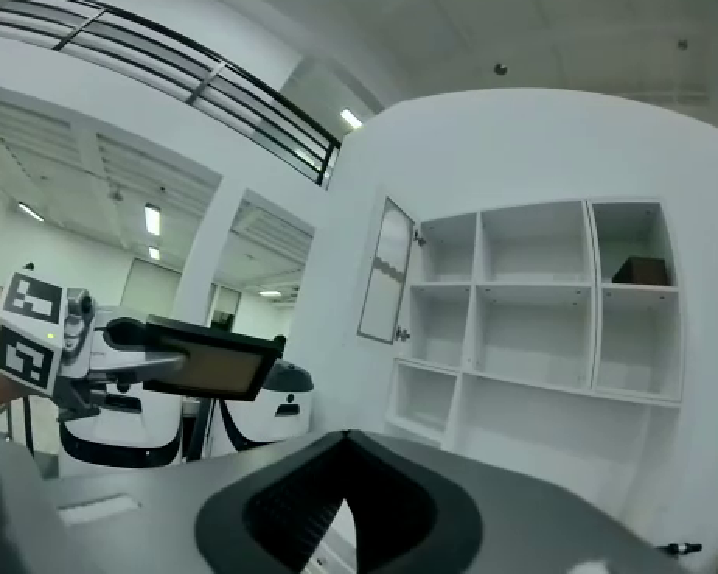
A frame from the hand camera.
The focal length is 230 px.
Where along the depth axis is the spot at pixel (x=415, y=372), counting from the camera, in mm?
1024 millimeters
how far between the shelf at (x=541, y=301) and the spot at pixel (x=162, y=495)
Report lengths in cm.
104.7 centimeters
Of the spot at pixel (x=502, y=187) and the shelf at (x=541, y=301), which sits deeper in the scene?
the spot at pixel (x=502, y=187)
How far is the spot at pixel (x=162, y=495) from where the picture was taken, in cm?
3.8 centimeters
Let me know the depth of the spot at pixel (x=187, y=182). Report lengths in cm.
212.7 centimeters
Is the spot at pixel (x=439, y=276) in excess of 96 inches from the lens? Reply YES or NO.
NO
